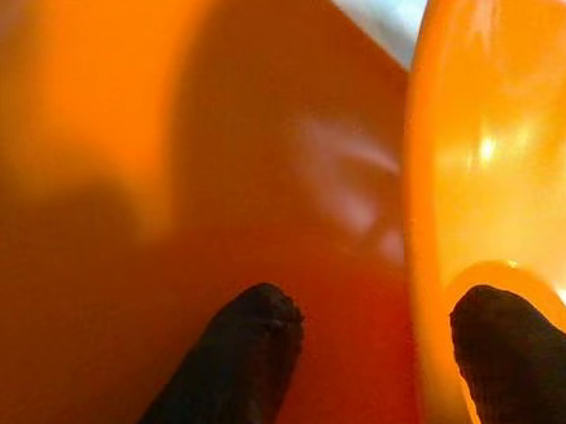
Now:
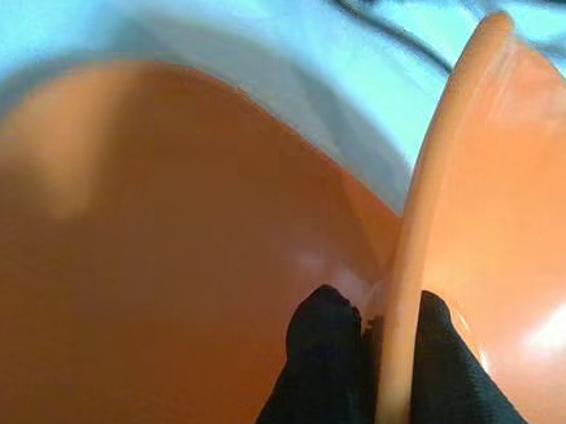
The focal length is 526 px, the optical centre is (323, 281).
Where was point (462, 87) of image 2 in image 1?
moved
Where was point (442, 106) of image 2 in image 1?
moved
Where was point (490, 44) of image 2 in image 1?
moved
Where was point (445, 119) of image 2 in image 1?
moved
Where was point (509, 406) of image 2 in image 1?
on the gripper
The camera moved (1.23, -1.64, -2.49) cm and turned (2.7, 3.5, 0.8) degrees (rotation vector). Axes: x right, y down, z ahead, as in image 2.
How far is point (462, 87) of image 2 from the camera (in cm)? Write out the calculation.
In image 1: it moved, so can't triangulate
Depth by eye ≈ 7.8 cm
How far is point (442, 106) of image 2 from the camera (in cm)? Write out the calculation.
In image 1: it moved, so can't triangulate
Depth by eye ≈ 7.7 cm
